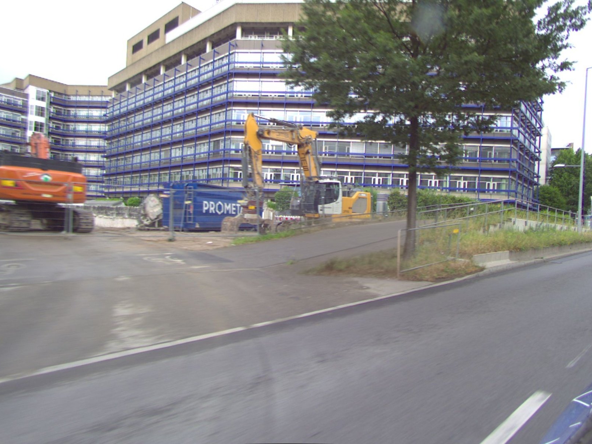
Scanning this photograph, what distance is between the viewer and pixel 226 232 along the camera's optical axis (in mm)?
17015

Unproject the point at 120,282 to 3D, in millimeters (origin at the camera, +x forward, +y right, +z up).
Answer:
(6776, -3254, -1083)

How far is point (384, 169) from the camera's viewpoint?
4782 centimetres

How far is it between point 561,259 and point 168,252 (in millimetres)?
14665

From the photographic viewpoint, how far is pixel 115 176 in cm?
7358

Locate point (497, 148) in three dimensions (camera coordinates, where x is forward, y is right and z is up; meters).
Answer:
(46.79, 25.48, 8.92)

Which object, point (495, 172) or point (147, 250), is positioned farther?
point (495, 172)

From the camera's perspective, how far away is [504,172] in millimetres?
46690

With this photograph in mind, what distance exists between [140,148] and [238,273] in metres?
65.3

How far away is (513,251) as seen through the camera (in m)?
13.2

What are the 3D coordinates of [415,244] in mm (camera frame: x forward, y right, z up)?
(12443, 4026, -730)

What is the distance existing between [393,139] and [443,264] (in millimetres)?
3910

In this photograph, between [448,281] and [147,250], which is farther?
[147,250]

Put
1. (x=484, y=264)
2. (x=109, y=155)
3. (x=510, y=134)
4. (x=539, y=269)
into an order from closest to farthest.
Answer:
(x=484, y=264) → (x=539, y=269) → (x=510, y=134) → (x=109, y=155)

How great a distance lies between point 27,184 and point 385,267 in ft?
42.5

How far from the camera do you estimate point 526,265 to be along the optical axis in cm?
1254

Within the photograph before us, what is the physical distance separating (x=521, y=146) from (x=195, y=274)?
50.0 meters

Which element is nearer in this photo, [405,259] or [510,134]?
[405,259]

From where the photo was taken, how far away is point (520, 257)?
1363 cm

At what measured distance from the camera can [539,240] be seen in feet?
50.5

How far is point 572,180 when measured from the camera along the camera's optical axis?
79417 mm

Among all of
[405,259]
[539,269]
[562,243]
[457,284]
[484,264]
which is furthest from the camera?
[562,243]

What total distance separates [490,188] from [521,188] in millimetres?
7986
